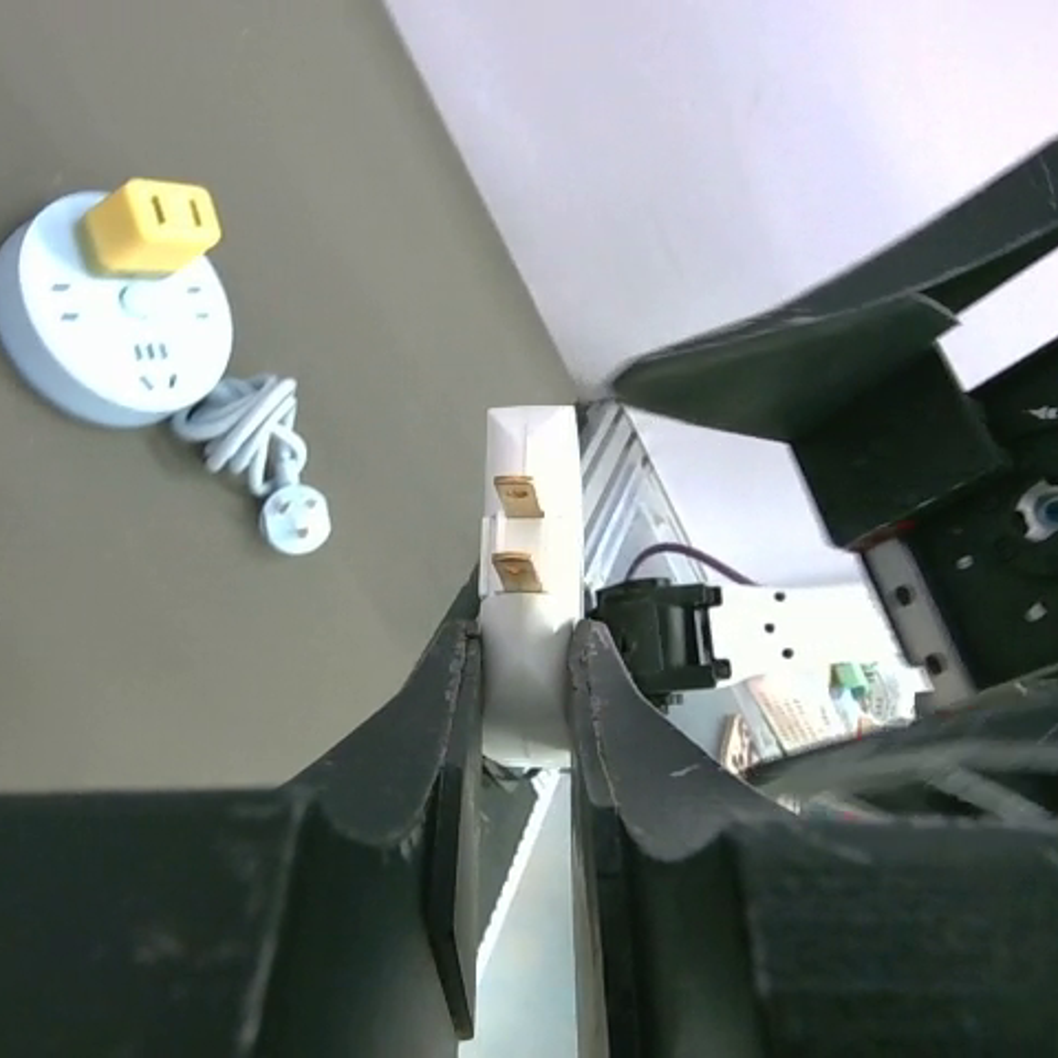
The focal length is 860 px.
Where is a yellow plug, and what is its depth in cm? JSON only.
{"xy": [153, 225], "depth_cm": 34.8}
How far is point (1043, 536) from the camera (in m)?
0.22
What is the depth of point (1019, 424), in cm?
22.7
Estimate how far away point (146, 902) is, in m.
0.03
